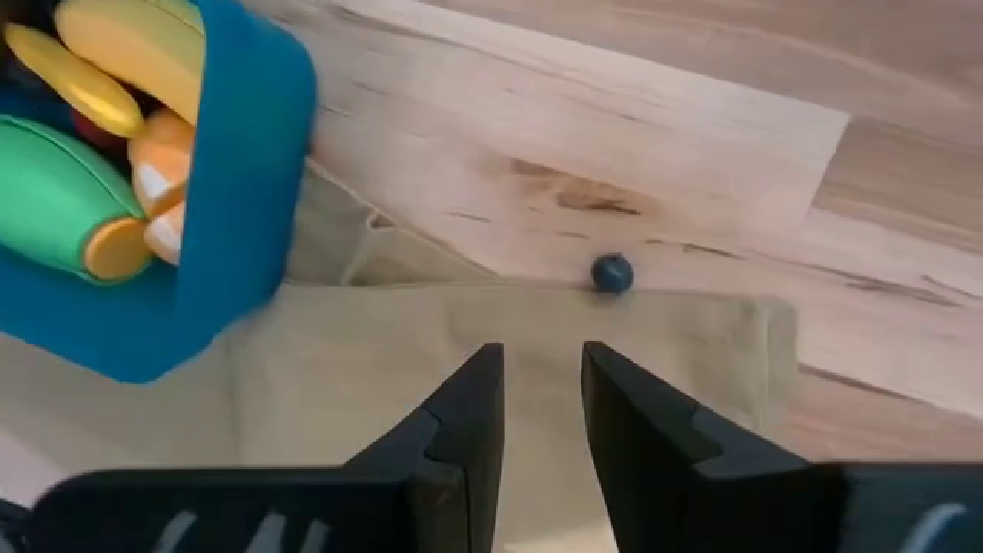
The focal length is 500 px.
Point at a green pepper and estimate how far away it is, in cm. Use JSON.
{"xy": [54, 201], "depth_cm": 17.9}
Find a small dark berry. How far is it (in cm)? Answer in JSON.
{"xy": [613, 274], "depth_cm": 18.2}
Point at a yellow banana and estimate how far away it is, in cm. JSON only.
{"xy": [131, 48], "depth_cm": 16.7}
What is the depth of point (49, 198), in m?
0.179
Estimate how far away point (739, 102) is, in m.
0.170
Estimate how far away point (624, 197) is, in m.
0.185
